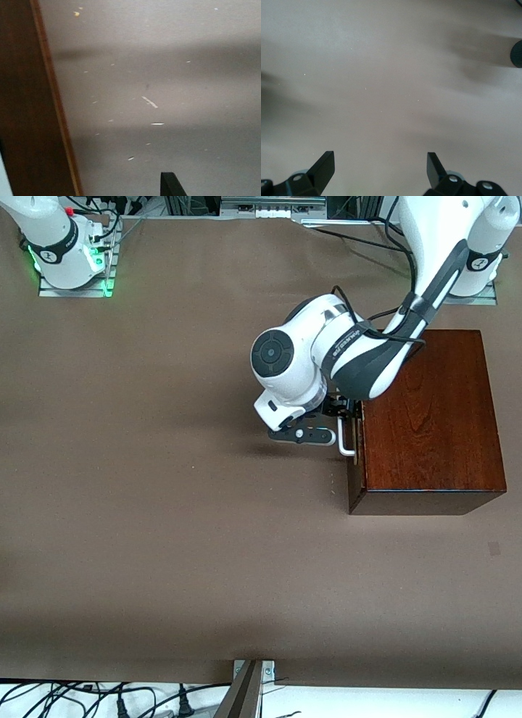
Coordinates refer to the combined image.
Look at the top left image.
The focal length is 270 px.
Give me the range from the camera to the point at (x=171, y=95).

Its depth is about 24.1 cm.

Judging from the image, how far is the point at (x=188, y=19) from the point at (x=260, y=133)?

roughly 11.4 cm

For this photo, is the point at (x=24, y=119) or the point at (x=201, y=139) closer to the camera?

The point at (x=24, y=119) sits closer.

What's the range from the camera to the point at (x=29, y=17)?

It's roughly 22.4 cm from the lens.

